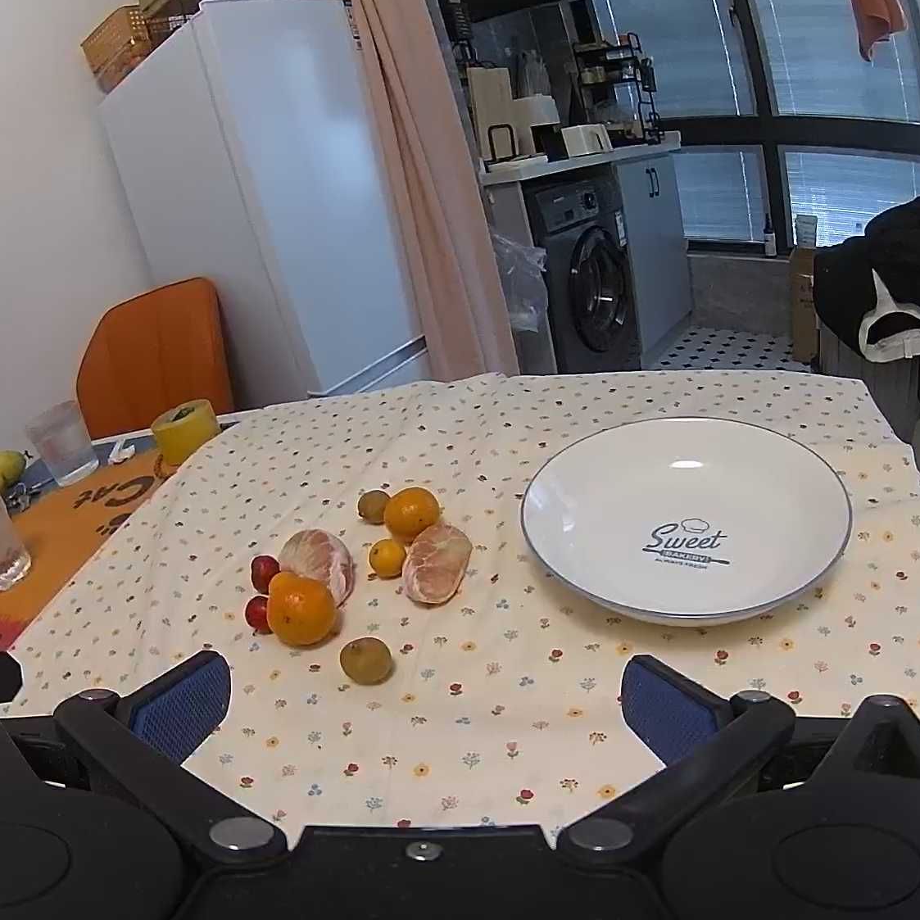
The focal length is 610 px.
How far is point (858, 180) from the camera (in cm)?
182.5
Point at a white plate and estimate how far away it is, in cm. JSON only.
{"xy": [667, 519], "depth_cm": 38.8}
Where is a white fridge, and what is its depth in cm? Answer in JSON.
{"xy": [243, 146], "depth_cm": 95.5}
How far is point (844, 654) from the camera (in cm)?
25.9
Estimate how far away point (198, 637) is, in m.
0.402
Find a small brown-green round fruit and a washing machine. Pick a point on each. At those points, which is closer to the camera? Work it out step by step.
Small brown-green round fruit: pixel (366, 659), depth: about 32.9 cm
Washing machine: pixel (576, 212), depth: about 173.9 cm
Compare the depths: 32.9 < 173.9
Answer: small brown-green round fruit
